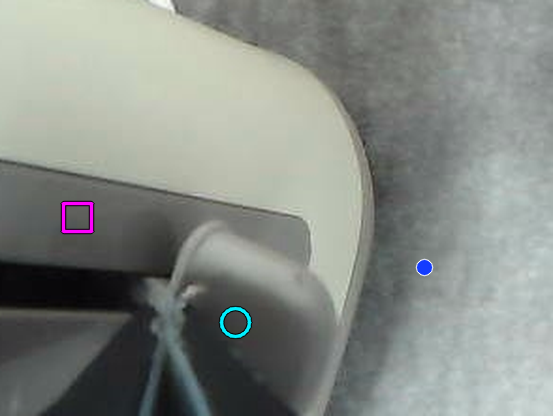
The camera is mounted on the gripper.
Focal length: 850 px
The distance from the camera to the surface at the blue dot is 22 cm.
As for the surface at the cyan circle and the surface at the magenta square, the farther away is the surface at the cyan circle.
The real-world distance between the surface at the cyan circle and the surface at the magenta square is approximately 4 cm.
